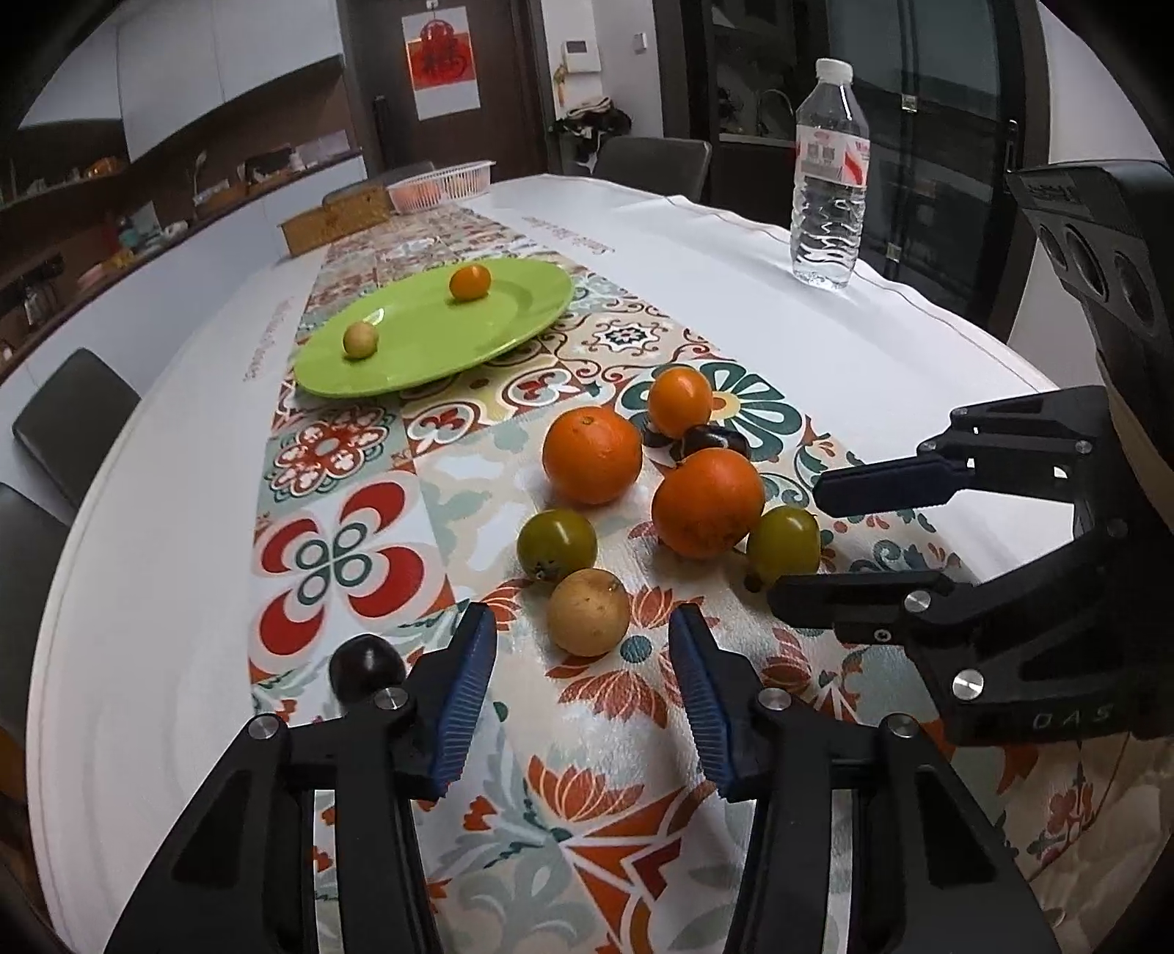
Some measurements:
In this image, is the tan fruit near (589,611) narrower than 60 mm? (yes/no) yes
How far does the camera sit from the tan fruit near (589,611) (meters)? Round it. 0.12 m
